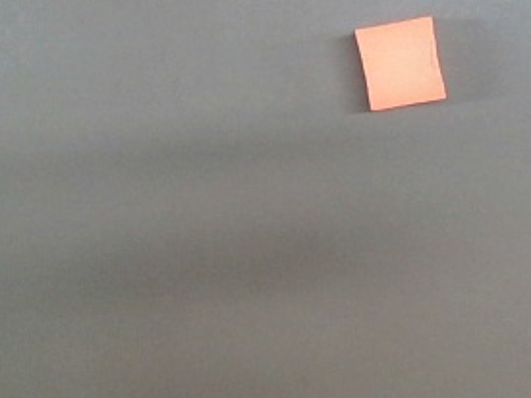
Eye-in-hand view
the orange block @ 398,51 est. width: 5.8 centimetres
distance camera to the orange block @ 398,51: 57.8 centimetres
